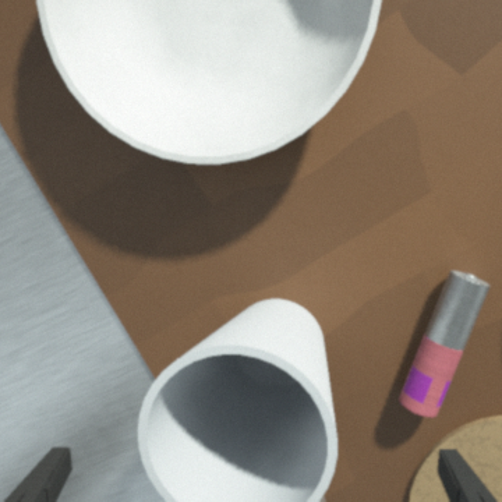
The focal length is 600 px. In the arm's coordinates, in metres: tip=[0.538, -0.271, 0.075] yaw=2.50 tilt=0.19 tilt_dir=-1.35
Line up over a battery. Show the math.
Battery: at (444, 343)
Going straight down, the gripper lands at: (298, 332)
Offset right in the picture ≈ 0.065 m
Offset up in the picture ≈ 0.003 m
Picture right, in the arm's axes = (cos(yaw), sin(yaw)) = (cos(2.50), sin(2.50)) = (-0.801, 0.598)
Picture up, in the arm's axes = (-sin(yaw), cos(yaw)) = (-0.598, -0.801)
Move = offset right * picture right + offset up * picture up = 0.065 * (-0.801, 0.598) + 0.003 * (-0.598, -0.801) = (-0.054, 0.036) m
New position = tip + move = (0.538, -0.271) + (-0.054, 0.036) = (0.484, -0.235) m
Distance to move = sqrt((-0.054)^2 + 0.036^2) = 0.065 m
Lined up already (within 0.02 m)? 0.065 >= 0.02, so no
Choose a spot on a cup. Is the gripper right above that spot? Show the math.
Cup: at (244, 413)
Going straight down, the gripper lands at: (298, 332)
Offset right in the picture ≈ -0.021 m
Offset up in the picture ≈ -0.029 m
Picture right, in the arm's axes = (cos(yaw), sin(yaw)) = (cos(2.50), sin(2.50)) = (-0.801, 0.598)
Picture up, in the arm's axes = (-sin(yaw), cos(yaw)) = (-0.598, -0.801)
Move = offset right * picture right + offset up * picture up = -0.021 * (-0.801, 0.598) + (-0.029) * (-0.598, -0.801) = (0.034, 0.011) m
New position = tip + move = (0.538, -0.271) + (0.034, 0.011) = (0.572, -0.260) m
Distance to move = sqrt(0.034^2 + 0.011^2) = 0.036 m
Lined up (within 0.02 m)? 0.036 >= 0.02, so no
